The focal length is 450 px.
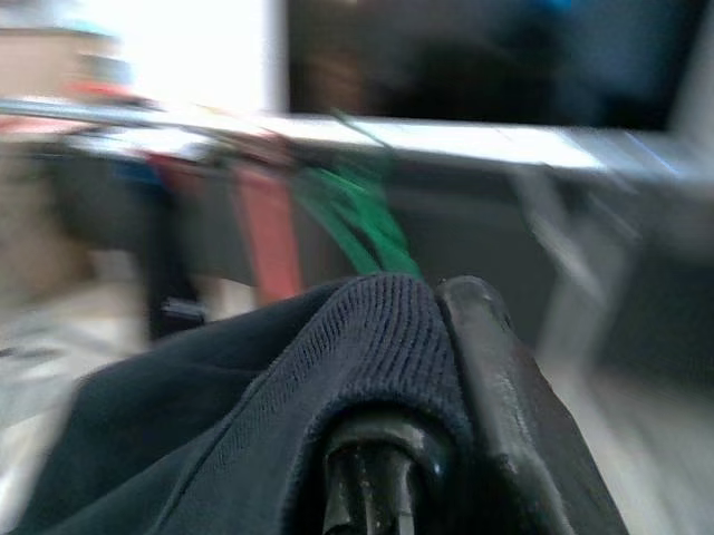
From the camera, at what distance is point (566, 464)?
73 mm

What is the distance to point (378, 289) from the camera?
8.0 centimetres

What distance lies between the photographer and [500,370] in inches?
2.69

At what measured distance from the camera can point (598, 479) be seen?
80 mm

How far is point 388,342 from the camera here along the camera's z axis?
0.069m

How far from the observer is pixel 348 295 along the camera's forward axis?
0.273 ft

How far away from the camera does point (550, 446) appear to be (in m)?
0.072

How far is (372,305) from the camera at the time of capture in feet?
0.251
